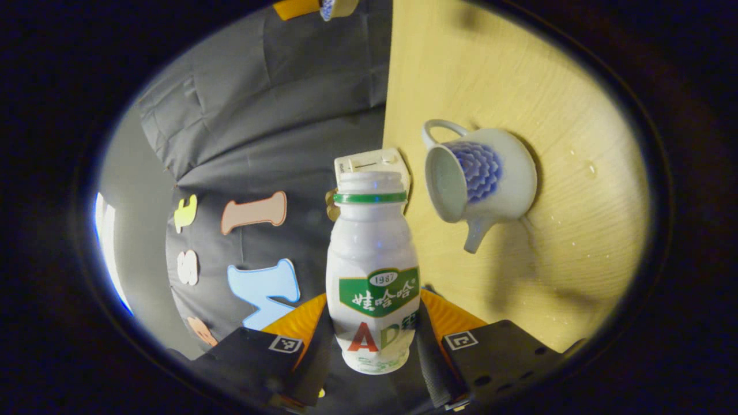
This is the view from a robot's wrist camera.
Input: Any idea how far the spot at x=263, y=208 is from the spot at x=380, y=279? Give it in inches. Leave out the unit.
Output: 25.9
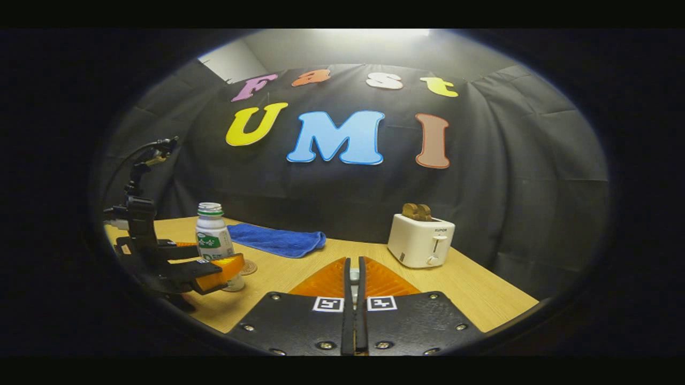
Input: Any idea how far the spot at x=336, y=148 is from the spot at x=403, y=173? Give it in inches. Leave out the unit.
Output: 10.7
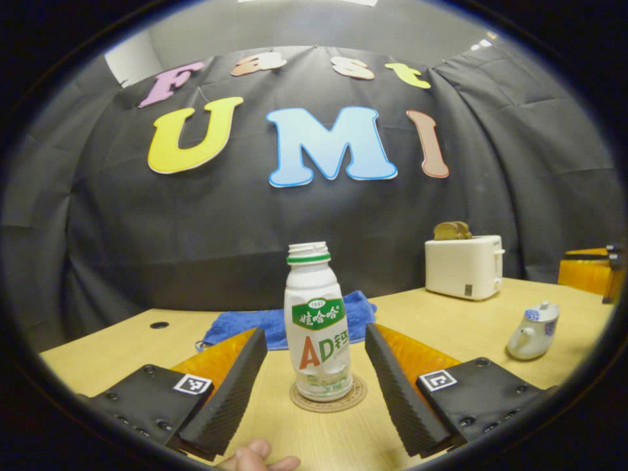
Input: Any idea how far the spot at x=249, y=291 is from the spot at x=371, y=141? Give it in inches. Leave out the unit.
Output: 24.9
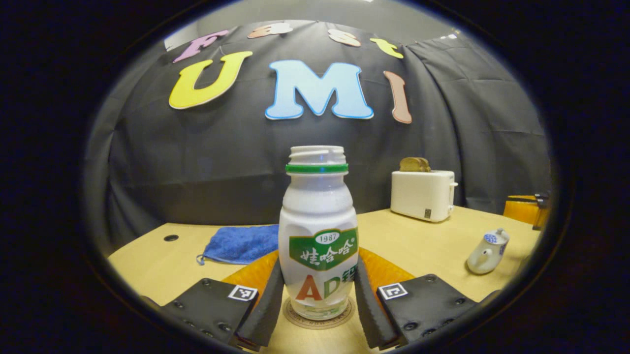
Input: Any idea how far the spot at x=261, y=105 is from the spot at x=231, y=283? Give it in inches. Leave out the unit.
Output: 20.9
